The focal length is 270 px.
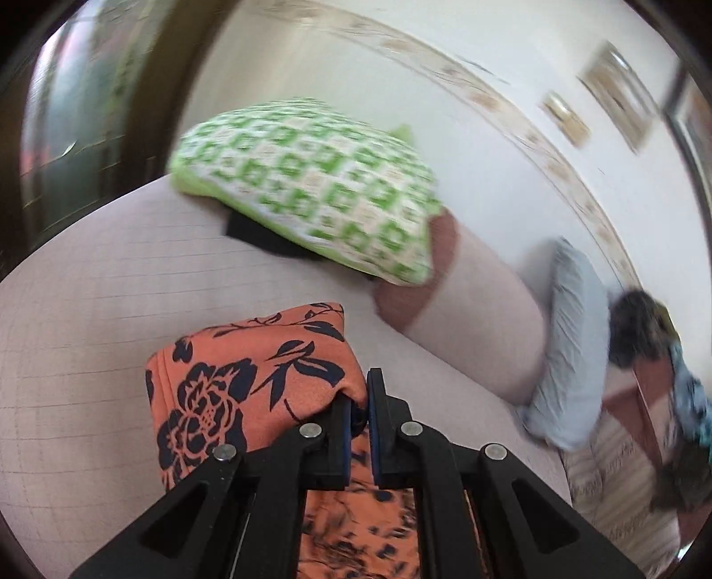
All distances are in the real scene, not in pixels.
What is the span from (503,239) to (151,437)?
3.154ft

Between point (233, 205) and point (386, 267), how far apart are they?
29.9 cm

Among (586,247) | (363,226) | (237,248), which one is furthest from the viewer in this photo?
(586,247)

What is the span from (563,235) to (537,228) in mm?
106

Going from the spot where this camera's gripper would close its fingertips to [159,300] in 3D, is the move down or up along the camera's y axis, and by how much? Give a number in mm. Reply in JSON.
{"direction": "up", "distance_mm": 43}

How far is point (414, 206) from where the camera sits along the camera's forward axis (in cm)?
43.0

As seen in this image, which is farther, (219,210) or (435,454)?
(219,210)

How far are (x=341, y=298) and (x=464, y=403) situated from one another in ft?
1.178

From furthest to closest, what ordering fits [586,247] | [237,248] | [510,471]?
1. [586,247]
2. [237,248]
3. [510,471]

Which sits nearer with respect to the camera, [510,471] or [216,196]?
[510,471]

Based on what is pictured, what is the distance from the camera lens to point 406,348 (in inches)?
23.24

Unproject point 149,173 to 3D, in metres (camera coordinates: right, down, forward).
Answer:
(-0.723, -0.466, 0.675)

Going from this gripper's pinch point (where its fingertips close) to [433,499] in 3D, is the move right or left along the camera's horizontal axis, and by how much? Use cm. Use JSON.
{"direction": "right", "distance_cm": 1.8}

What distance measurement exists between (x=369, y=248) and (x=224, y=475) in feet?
1.333

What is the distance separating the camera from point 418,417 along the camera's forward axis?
1.488ft

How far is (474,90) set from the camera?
21.76 inches

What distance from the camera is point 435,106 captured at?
61.4 cm

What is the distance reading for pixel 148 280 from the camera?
1.122ft

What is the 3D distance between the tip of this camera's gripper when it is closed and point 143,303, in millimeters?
365

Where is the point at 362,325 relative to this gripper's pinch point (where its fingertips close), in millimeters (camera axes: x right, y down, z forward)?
(16, 5, 421)

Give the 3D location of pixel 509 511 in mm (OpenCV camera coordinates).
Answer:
(35, 46, 41)

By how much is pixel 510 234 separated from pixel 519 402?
0.518 metres

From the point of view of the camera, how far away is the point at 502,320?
1.978ft

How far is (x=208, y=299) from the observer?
38.8 centimetres

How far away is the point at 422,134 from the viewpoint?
672 millimetres

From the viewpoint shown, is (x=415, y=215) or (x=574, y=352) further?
(x=574, y=352)

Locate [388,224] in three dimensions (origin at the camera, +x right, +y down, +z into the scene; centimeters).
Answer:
(5.2, -12.7, 41.2)
